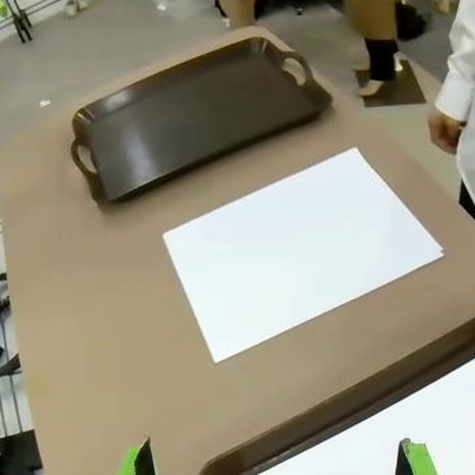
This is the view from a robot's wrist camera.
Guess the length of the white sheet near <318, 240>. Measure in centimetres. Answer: 29.5 centimetres
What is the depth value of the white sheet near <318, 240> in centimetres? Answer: 60.3 centimetres
